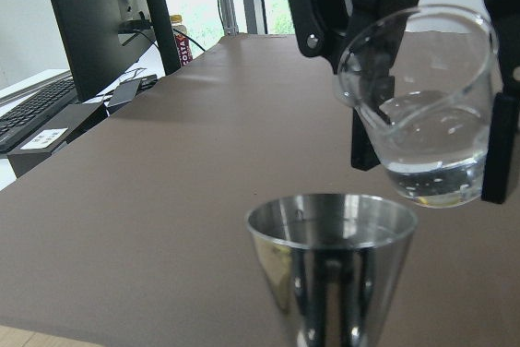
Using screen coordinates where y increases downward, is the dy needed to move a cursor from the jigger to the cup negative or positive? Answer in JSON. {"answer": "negative"}
Taking the top-left corner as the origin, which would have the maximum y pixel coordinate, the jigger or the cup? Answer in JSON. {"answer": "the jigger"}
Which direction of camera yaw, right or left, would take the cup farther from the middle of the image? Answer in JSON. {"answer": "left"}
Would it be false to say the cup is to the right of the jigger from the camera's view? Answer in JSON. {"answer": "no"}
